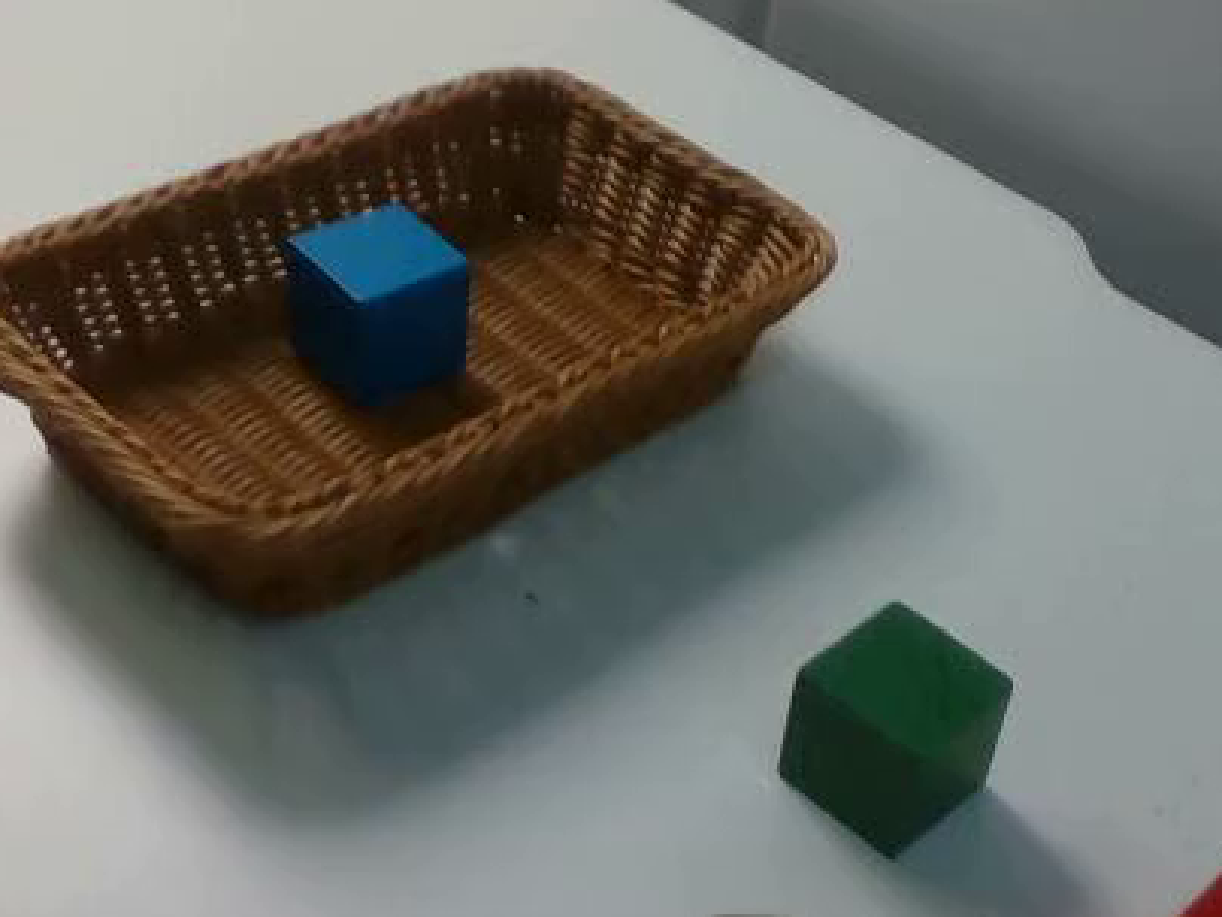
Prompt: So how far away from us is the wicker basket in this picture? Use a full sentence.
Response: The estimated depth of the wicker basket from the camera is 790 millimeters.

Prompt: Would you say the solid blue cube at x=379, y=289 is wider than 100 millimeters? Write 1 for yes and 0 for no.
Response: 0

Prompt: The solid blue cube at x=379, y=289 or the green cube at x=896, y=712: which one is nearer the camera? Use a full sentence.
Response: Weighing the solid blue cube at x=379, y=289 against the green cube at x=896, y=712 for camera distance, the nearer is the green cube.

